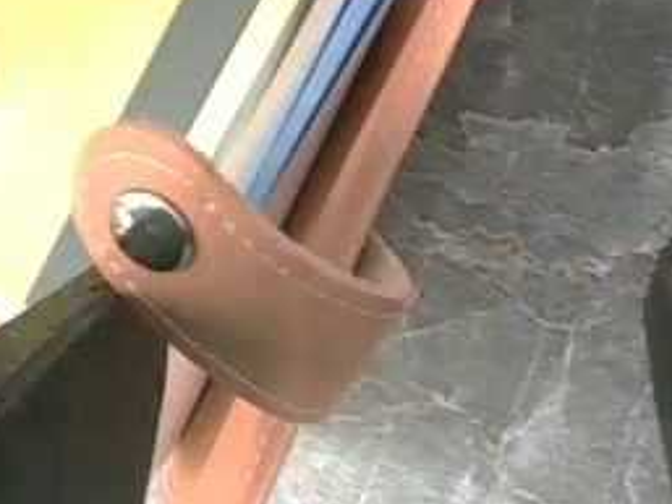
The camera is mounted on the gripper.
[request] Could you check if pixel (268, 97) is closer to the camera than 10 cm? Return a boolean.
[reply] False
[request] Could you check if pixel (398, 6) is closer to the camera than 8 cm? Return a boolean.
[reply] False
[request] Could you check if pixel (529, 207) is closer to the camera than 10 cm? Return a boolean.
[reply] False
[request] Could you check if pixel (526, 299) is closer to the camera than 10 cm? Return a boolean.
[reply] False
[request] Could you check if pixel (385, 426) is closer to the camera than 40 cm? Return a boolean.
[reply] True
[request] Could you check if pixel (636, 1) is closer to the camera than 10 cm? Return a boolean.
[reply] False
